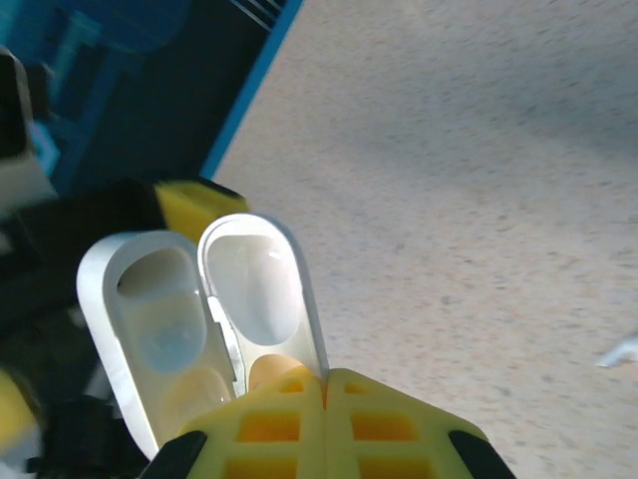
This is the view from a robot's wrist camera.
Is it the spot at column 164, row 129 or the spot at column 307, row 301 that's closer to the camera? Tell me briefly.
Going with the spot at column 307, row 301.
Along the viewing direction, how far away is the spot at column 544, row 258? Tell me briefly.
Estimated at 0.251 meters.
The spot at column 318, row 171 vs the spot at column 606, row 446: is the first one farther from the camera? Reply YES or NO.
YES
